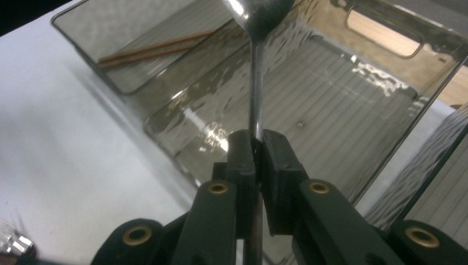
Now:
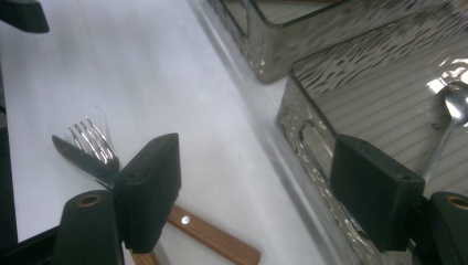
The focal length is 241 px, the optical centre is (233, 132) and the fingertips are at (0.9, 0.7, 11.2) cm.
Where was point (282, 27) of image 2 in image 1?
[134, 93]
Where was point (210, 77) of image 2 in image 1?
[109, 141]
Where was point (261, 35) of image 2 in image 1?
[128, 101]
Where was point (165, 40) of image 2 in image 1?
[63, 120]
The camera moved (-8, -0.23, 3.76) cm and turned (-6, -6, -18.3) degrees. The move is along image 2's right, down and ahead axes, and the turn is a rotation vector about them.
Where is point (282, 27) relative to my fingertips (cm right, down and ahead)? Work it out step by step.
In image 1: (134, 93)
Lens distortion: small
Without the rotation = (134, 93) rotated by (6, 6, 18.3) degrees = (181, 43)
Parallax in x = 181 - 282 = -101 px
Pixels from centre = 181 - 233 = -52 px
Depth = (focal length × move right - pixels from centre × move ahead) / parallax = (241 × (-8) - (-52) × 3.76) / (-101) = (-1928 - (-195.52)) / (-101) = -1732.48 / (-101) = 17.2 cm
Right of the camera = (x - centre x) × depth / focal length = (282 - 233) × 17.2 / 241 = 3.5 cm
Down from the camera = (y - centre y) × depth / focal length = (27 - 132) × 17.2 / 241 = -7.5 cm
From the fingertips = (right, down, depth) - fingertips = (3.5, -7.5, 17.2) - (0.9, 0.7, 11.2) = (2.6, -8.2, 6.0) cm
Between the fingers? no
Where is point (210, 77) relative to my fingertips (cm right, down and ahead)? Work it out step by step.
In image 1: (109, 141)
Lens distortion: small
Without the rotation = (109, 141) rotated by (6, 6, 18.3) degrees = (145, 82)
Parallax in x = 145 - 210 = -65 px
Pixels from centre = 145 - 233 = -88 px
Depth = (focal length × move right - pixels from centre × move ahead) / parallax = (241 × (-8) - (-88) × 3.76) / (-65) = (-1928 - (-330.88)) / (-65) = -1597.12 / (-65) = 24.6 cm
Right of the camera = (x - centre x) × depth / focal length = (210 - 233) × 24.6 / 241 = -2.3 cm
Down from the camera = (y - centre y) × depth / focal length = (77 - 132) × 24.6 / 241 = -5.6 cm
From the fingertips = (right, down, depth) - fingertips = (-2.3, -5.6, 24.6) - (0.9, 0.7, 11.2) = (-3.2, -6.3, 13.4) cm
Between the fingers? no
